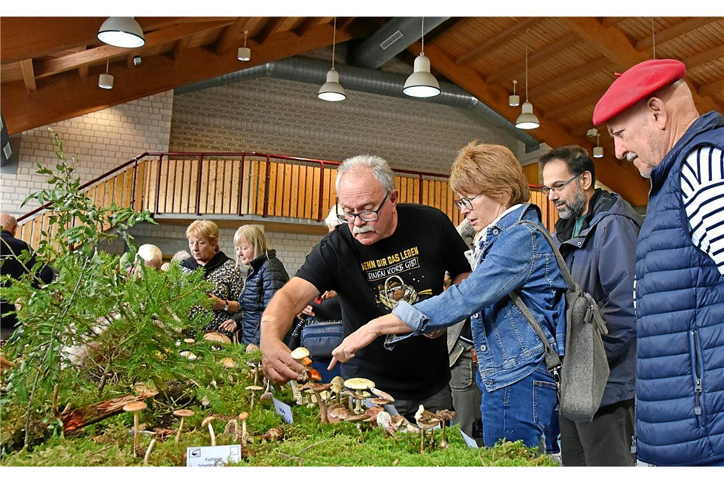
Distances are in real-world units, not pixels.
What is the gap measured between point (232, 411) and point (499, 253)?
87 centimetres

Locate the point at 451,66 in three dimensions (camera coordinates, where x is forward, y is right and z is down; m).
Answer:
(14.25, 2.17, -4.25)

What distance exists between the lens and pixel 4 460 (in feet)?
3.92

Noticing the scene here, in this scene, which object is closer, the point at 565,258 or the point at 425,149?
the point at 565,258

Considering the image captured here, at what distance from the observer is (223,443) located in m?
1.37

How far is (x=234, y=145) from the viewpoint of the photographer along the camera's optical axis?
14062mm

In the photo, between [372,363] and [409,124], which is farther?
[409,124]

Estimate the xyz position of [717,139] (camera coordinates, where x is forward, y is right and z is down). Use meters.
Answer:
(1.33, 0.80, -0.23)

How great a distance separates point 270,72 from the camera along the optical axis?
13.8 m

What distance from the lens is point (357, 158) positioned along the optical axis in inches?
89.5

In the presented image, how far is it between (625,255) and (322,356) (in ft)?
5.53

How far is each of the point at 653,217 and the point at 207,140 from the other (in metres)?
13.4

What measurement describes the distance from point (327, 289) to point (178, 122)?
12.5 m

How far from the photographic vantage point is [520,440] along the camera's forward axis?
1385mm

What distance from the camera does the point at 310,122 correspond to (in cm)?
1485

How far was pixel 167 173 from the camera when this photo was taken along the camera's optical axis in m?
11.6

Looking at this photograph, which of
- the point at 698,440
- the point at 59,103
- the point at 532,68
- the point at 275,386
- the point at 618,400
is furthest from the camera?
the point at 532,68

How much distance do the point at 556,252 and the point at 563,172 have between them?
1.20 metres

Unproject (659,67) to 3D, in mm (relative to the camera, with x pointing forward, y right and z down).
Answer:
(1474, 747, -438)

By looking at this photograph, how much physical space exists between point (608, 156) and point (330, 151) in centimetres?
716

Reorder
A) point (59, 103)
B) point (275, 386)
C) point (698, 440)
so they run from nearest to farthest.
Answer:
point (698, 440) → point (275, 386) → point (59, 103)

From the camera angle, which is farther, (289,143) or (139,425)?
(289,143)

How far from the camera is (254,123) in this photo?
1433 cm
